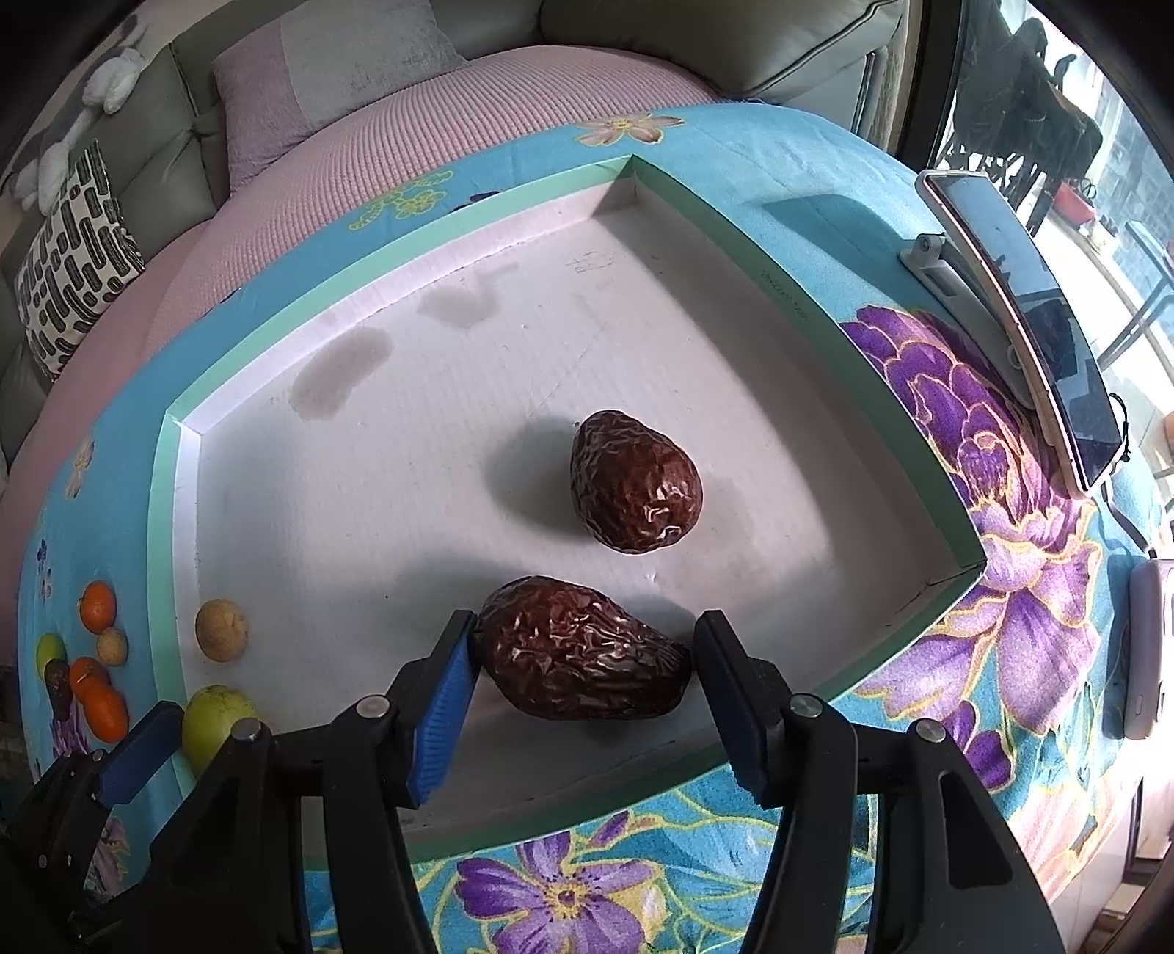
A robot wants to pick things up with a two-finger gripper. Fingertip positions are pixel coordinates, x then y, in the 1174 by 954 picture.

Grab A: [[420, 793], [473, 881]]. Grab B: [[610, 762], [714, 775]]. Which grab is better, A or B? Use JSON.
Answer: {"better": "A", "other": "slips"}

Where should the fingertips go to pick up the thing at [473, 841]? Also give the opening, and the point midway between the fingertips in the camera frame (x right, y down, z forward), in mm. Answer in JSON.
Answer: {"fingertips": [[526, 776], [561, 848]], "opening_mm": 25, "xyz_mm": [-12, 88, 105]}

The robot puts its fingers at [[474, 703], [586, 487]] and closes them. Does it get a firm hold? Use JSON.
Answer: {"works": false, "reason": "finger_hits_object"}

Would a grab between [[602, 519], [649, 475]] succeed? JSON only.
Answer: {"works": false, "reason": "too_narrow"}

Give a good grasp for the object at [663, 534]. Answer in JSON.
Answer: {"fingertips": [[559, 556], [687, 440]]}

